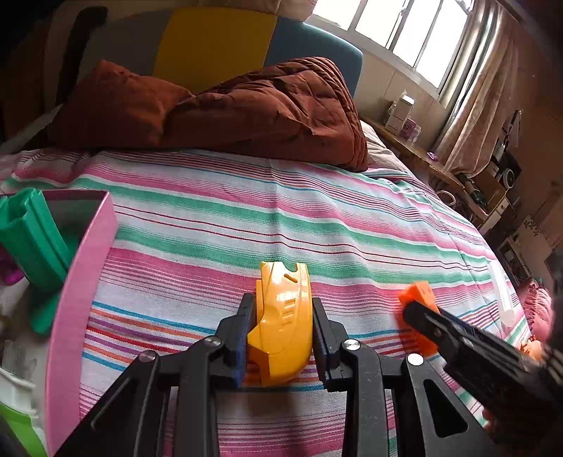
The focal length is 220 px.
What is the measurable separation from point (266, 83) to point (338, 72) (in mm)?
209

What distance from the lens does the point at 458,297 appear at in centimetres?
19.4

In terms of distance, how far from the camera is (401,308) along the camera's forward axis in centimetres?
15.6

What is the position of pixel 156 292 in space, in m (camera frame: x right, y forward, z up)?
(-0.068, 0.105, -0.026)

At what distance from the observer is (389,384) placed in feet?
0.20

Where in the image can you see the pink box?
(81, 302)

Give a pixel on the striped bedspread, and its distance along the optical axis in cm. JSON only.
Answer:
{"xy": [246, 218], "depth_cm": 16.9}

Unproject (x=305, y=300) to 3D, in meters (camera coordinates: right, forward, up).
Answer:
(0.013, 0.104, -0.027)

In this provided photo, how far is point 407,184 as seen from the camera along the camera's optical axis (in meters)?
0.37

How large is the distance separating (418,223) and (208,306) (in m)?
0.29

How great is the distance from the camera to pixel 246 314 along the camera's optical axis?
0.310 feet

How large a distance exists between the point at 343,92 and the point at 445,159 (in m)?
1.32

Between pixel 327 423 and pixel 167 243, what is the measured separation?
144 mm

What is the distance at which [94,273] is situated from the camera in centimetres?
8.4

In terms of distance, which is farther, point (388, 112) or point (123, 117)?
point (388, 112)

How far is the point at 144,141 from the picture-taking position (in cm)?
17.2

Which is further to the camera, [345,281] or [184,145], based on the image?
[184,145]

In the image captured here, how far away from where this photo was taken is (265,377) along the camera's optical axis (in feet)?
0.26

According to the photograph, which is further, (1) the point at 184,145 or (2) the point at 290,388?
(1) the point at 184,145
